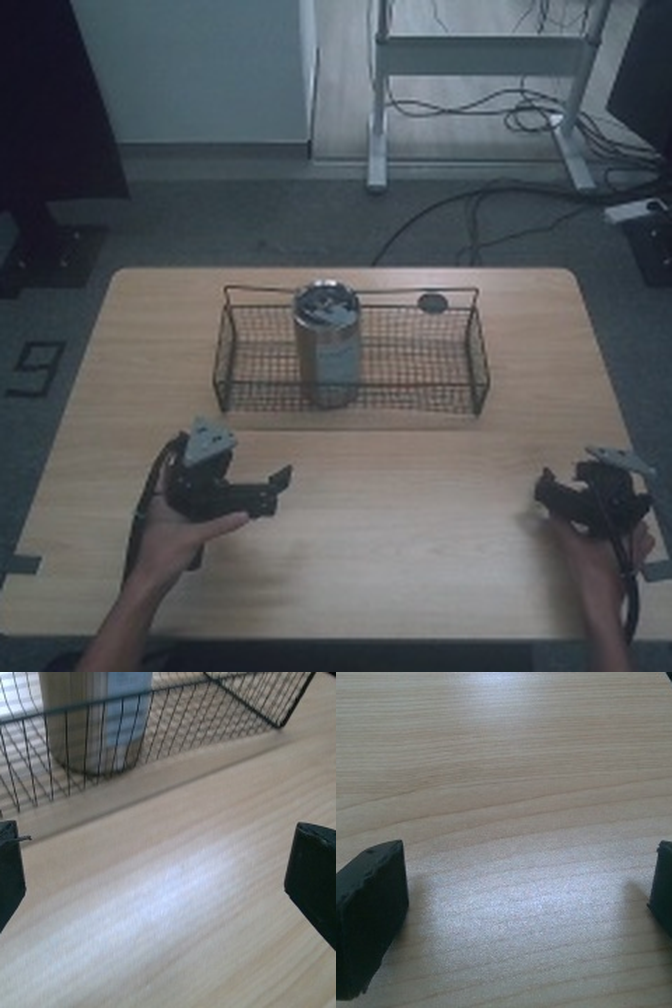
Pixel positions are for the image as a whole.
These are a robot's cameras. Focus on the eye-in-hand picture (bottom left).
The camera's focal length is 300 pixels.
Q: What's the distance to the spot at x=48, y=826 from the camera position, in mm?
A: 217 mm.
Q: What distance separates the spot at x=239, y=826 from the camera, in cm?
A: 25.3 cm.
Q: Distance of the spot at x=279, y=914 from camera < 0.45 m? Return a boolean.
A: True
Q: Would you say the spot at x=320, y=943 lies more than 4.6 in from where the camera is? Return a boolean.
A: True
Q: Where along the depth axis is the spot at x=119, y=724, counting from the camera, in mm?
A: 209 mm.
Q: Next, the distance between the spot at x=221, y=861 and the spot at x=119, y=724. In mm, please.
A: 122 mm.
